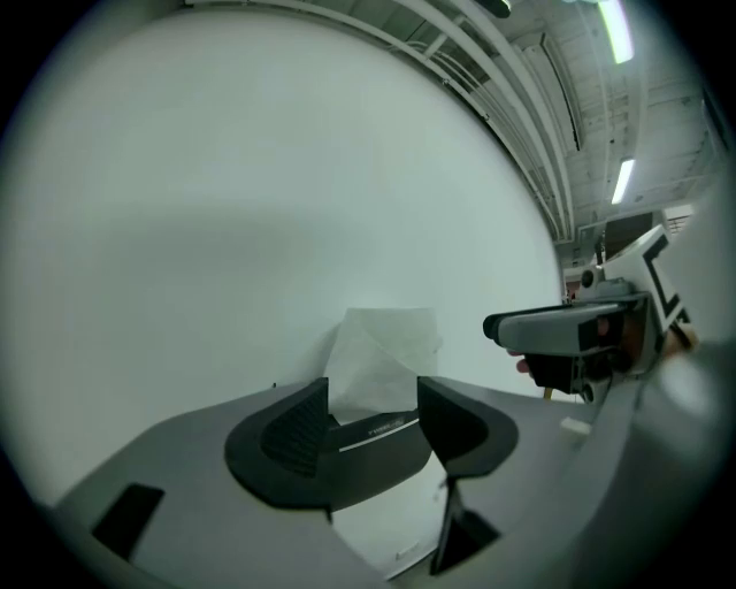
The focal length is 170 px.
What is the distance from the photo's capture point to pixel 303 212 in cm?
20.1

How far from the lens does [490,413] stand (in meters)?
0.04

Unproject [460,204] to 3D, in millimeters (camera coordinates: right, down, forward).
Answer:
(240, -238, 403)

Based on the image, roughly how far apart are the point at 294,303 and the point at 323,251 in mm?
73

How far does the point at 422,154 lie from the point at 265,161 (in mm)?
358

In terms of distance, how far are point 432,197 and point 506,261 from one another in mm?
425

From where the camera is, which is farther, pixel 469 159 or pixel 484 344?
pixel 469 159

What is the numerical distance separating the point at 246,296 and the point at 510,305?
720mm

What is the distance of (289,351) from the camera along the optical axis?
0.18m

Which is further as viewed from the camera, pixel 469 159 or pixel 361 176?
pixel 469 159

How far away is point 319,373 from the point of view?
191 mm

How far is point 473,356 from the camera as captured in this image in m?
0.36

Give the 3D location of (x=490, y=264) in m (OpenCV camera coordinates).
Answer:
(0.357, -0.087, 0.453)

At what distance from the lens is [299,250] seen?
0.642 ft

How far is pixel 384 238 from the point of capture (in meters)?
0.26

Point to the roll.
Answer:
[383, 357]

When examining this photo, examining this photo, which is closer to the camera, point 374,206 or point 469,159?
point 374,206

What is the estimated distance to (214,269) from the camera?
0.15 meters
